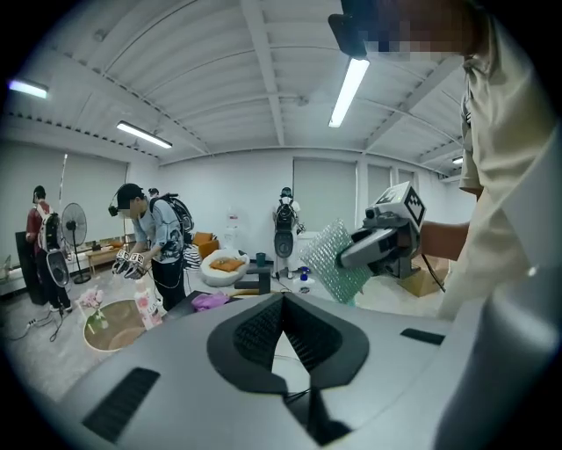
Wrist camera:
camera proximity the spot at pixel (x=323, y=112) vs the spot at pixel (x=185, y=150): The spot at pixel (x=323, y=112)
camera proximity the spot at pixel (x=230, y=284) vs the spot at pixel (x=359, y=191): The spot at pixel (x=230, y=284)
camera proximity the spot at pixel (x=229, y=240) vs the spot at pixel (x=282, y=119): The spot at pixel (x=282, y=119)
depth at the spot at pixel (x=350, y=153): 276 centimetres
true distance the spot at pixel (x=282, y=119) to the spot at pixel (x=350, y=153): 182 centimetres
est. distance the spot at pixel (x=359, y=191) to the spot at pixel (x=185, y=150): 464 centimetres
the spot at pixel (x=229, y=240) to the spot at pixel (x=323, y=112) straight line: 304 centimetres
